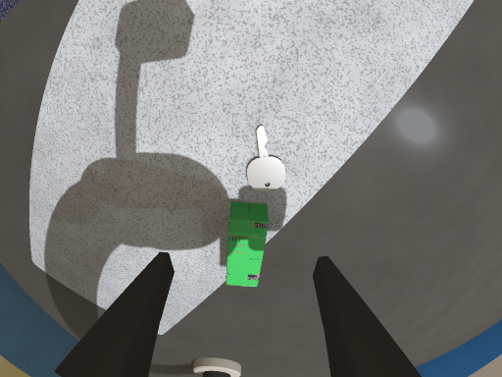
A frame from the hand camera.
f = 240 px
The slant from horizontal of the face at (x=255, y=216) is 89°.
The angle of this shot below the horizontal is 60°.
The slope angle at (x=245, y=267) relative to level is 0°.
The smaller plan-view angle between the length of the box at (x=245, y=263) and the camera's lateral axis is 85°.
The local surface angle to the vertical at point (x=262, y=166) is 90°.
